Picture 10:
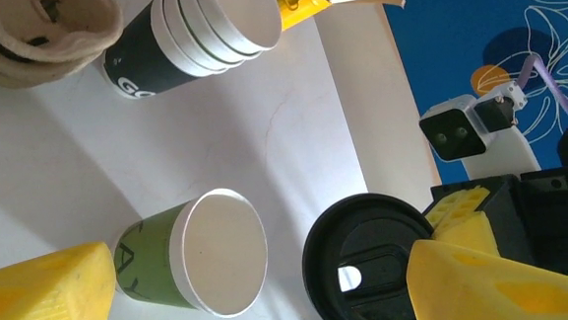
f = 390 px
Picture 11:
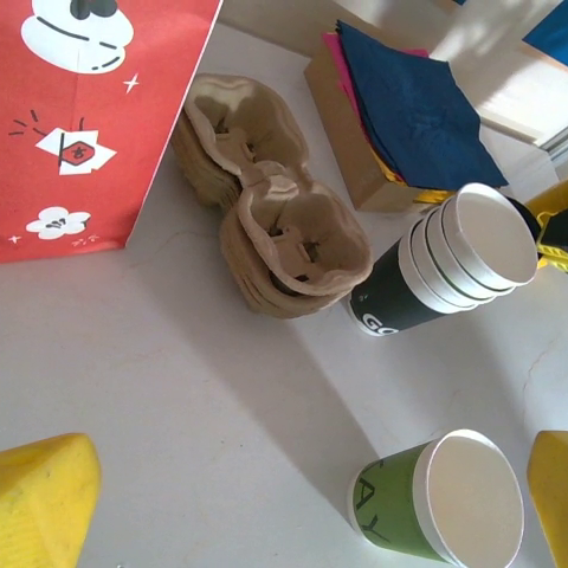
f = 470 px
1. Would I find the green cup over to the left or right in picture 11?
right
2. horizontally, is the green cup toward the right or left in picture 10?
left
